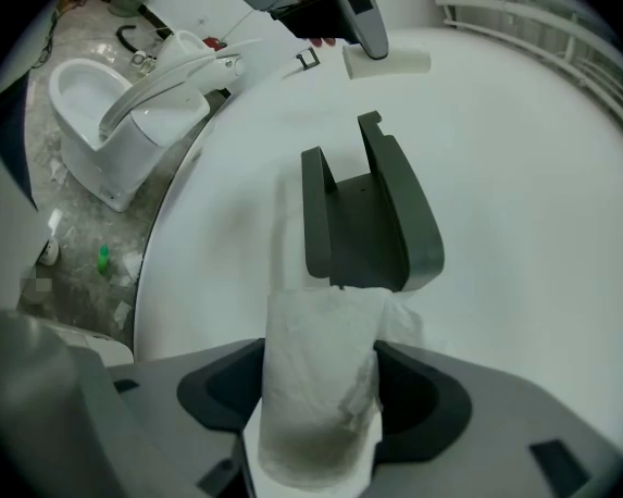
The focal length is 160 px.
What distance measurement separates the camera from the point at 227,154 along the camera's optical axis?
0.468 meters

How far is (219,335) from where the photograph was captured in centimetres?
24.3

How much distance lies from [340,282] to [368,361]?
0.108 meters

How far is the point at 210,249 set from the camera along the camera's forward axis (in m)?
0.332

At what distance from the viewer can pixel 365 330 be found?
3.09 inches

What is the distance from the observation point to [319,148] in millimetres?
161

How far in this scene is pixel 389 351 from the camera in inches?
2.58

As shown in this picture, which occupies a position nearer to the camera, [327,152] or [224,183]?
[327,152]

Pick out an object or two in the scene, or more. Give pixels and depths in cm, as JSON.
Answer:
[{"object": "roll", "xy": [321, 401], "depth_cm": 6.1}, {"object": "holder", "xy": [366, 211], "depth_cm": 19.3}]

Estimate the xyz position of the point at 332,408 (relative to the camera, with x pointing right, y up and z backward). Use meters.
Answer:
(0.010, -0.077, -0.059)

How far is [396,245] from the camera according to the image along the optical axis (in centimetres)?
16.5

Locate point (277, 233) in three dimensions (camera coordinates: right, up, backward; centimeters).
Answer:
(-5.3, 2.5, -25.4)

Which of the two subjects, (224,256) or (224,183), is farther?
(224,183)

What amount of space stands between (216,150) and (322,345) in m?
0.741

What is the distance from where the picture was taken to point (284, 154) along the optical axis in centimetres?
32.0

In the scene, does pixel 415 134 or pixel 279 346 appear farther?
pixel 415 134

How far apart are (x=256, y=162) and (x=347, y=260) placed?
1.087 feet

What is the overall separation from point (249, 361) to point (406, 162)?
15.0 cm
